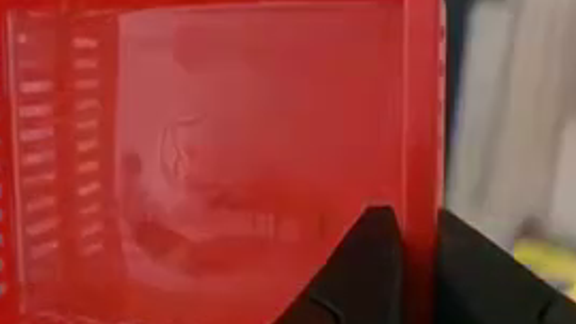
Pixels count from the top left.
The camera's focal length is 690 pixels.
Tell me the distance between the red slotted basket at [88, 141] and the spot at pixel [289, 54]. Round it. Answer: 6 centimetres
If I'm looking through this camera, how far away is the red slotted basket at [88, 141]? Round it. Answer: 20 centimetres
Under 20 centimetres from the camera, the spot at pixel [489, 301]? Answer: yep
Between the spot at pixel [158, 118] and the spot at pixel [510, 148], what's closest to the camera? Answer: the spot at pixel [158, 118]
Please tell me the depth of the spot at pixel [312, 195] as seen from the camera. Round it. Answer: 17 centimetres
